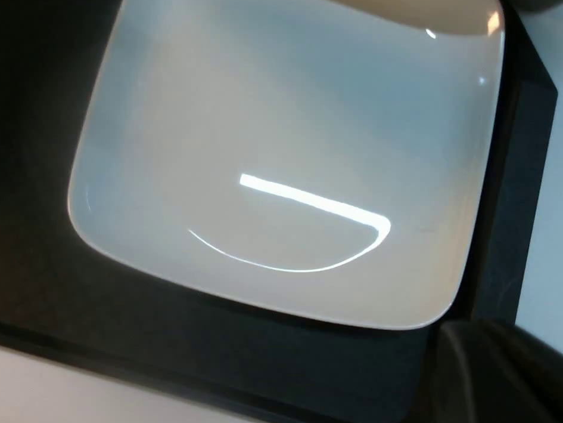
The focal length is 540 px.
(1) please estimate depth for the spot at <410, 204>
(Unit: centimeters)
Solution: 34.1 cm from the camera.
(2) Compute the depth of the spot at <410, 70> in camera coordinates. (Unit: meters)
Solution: The depth is 0.359 m.
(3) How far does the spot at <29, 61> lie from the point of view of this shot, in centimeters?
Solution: It's about 34.7 cm away.
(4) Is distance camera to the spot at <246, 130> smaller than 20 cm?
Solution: No.
